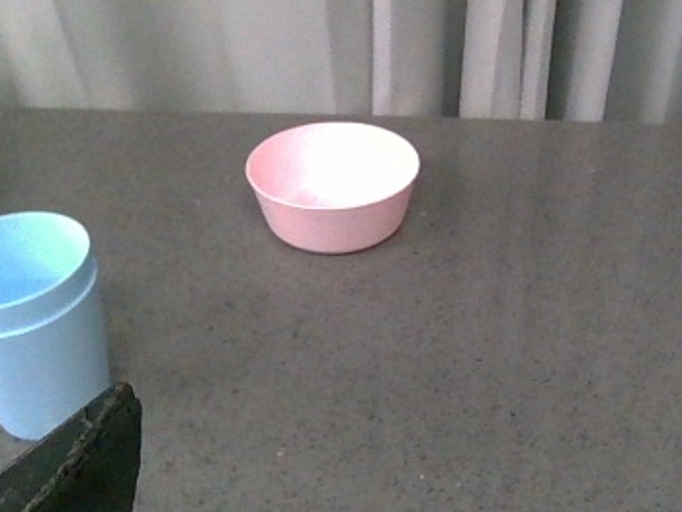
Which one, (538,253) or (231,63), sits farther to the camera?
(231,63)

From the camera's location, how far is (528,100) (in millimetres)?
680

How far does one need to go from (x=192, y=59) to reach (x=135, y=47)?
0.170 feet

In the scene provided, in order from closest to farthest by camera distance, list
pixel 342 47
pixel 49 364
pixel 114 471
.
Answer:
pixel 114 471
pixel 49 364
pixel 342 47

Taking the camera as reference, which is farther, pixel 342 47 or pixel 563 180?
pixel 342 47

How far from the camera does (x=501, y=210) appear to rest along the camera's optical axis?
570mm

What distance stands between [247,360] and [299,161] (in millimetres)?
192

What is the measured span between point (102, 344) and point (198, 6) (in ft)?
1.250

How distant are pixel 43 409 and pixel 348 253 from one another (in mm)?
216

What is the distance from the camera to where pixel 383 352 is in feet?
1.468

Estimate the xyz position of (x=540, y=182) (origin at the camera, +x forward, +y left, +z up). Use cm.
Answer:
(60.0, -15.6, 5.8)

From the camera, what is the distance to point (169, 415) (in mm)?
417

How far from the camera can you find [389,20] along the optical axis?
0.643m

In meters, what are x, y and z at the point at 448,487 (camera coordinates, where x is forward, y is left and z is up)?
(0.371, -0.051, -0.110)

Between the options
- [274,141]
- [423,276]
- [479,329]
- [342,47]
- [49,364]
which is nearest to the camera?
[49,364]

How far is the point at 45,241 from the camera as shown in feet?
1.341

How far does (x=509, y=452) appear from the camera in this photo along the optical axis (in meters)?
0.386

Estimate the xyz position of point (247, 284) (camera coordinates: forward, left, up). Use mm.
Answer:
(507, 60, -18)

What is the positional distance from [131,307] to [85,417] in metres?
0.412

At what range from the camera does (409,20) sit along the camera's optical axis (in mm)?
650

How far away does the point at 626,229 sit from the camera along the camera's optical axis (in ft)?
1.779

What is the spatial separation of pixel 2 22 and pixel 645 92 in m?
0.581

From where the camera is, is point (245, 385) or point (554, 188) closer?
point (245, 385)
